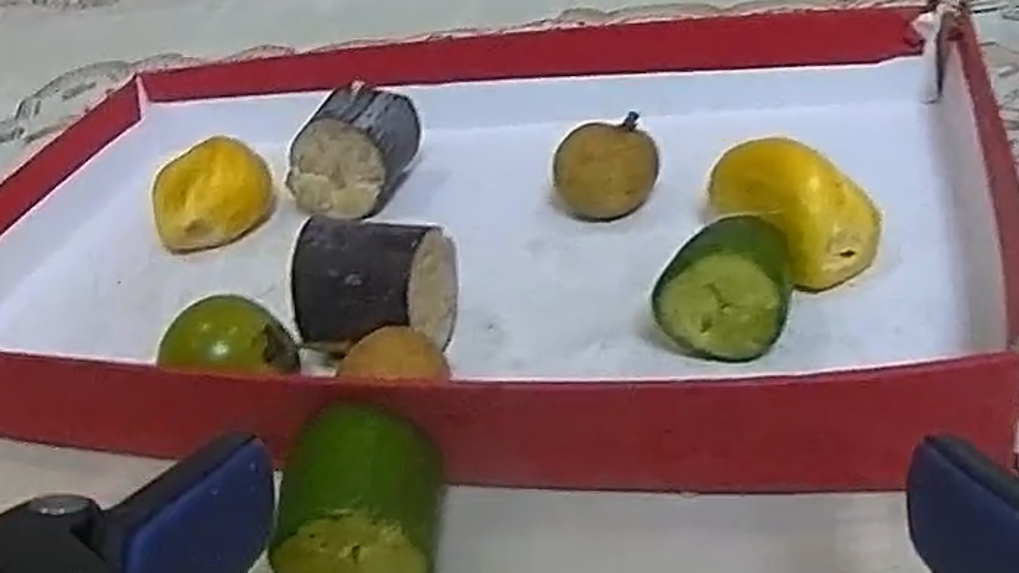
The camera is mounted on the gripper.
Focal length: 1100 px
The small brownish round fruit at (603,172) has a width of 1.2 in.
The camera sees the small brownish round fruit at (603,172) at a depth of 12.6 in.
